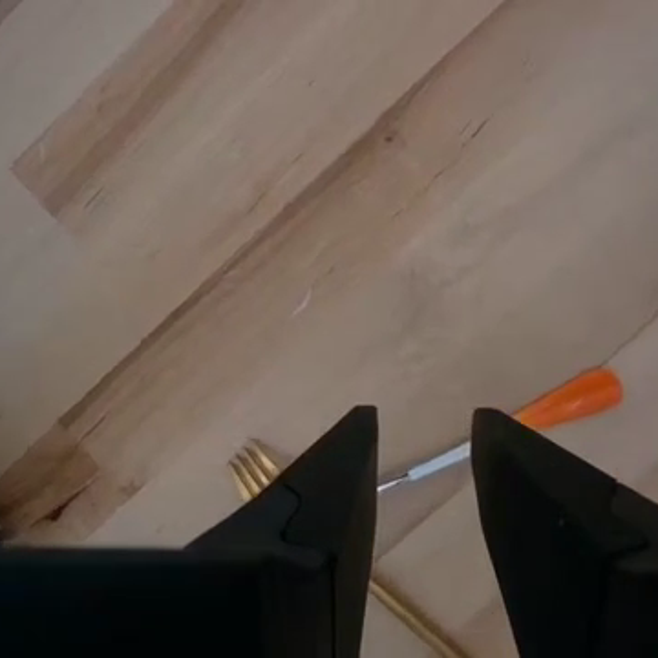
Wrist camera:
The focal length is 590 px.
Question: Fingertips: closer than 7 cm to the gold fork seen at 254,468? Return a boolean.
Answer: false

